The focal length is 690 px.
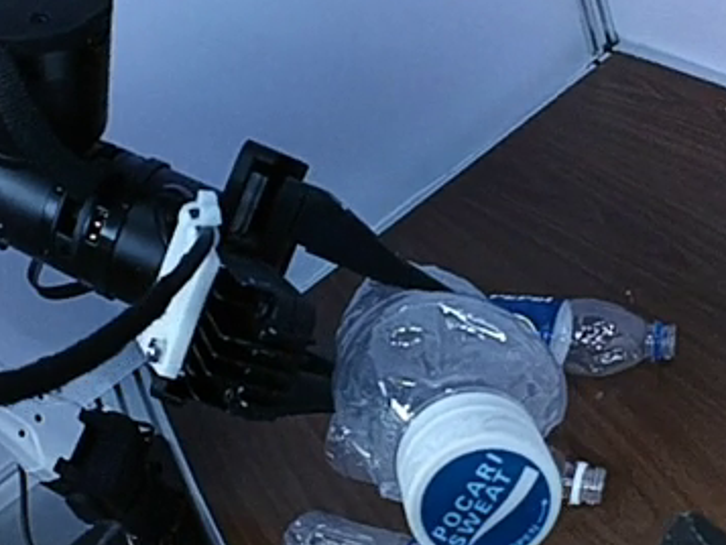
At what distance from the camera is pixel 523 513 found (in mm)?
128

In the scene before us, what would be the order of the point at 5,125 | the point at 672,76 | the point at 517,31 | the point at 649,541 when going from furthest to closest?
the point at 517,31 → the point at 672,76 → the point at 649,541 → the point at 5,125

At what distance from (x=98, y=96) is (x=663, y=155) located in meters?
0.601

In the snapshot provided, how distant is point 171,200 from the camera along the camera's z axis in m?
0.246

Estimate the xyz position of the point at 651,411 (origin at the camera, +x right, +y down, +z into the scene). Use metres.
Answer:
(0.219, 0.110, 0.491)

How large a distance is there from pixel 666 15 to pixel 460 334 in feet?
2.393

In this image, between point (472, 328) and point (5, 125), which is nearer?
point (472, 328)

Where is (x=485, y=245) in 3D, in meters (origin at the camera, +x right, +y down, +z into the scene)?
(0.122, -0.027, 0.687)

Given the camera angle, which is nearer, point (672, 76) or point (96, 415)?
point (96, 415)

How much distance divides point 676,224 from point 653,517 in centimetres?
28.6

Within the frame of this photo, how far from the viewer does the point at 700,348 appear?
0.504m

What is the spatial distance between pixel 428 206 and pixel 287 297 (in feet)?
1.983

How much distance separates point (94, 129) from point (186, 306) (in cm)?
9.3

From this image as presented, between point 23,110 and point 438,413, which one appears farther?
point 23,110

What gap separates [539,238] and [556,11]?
0.349 m

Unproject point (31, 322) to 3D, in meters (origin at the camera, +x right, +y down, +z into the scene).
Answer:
(-0.358, 0.060, 0.690)

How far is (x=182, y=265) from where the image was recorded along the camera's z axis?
164 mm

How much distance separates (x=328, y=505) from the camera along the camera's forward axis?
1.832 ft

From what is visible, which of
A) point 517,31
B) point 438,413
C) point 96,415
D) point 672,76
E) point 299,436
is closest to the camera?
point 438,413

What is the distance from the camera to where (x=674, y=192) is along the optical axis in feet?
2.040

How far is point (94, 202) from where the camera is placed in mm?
241

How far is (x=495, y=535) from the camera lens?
0.129 metres

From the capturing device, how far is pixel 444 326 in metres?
0.178
